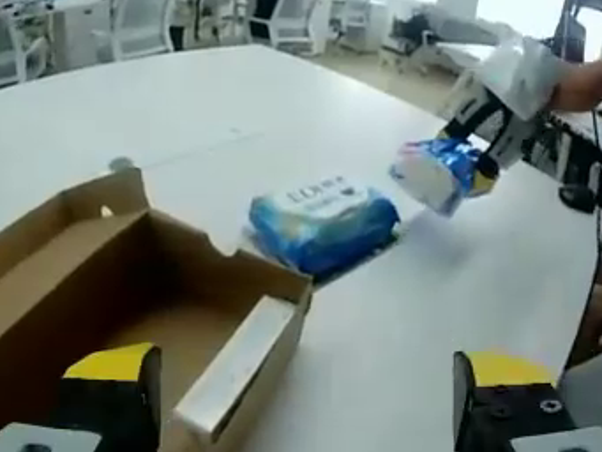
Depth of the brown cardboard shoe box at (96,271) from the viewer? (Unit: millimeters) about 254 mm
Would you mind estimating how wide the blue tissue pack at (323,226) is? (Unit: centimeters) about 9.6 cm
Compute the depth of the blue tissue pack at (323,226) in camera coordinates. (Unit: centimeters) about 35.6 cm
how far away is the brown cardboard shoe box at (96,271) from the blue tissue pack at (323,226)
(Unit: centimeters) about 20.8 cm
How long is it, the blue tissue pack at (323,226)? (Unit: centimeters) about 15.6 cm
